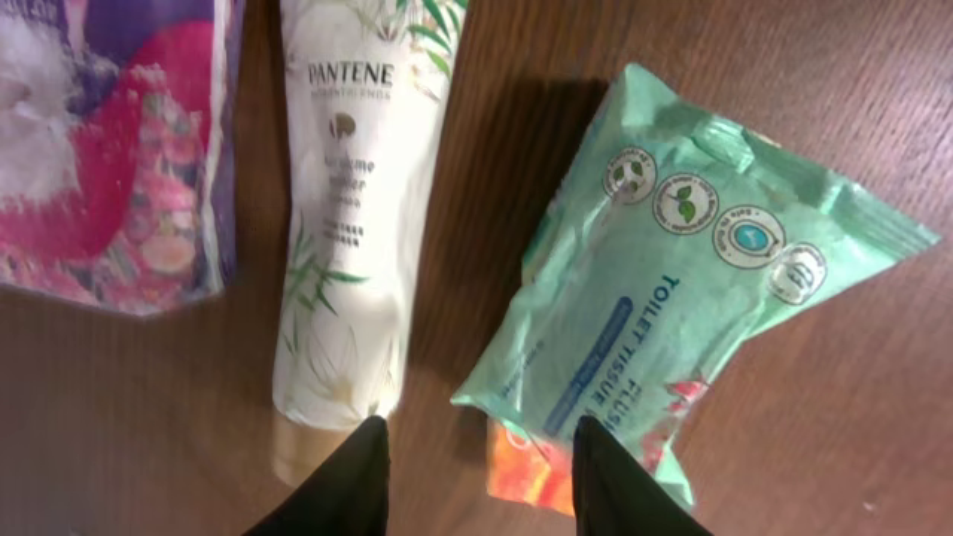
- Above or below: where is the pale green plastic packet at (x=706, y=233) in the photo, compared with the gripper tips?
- above
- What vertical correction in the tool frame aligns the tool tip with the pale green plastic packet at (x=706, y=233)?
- up 0.028 m
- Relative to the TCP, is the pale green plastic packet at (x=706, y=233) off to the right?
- yes
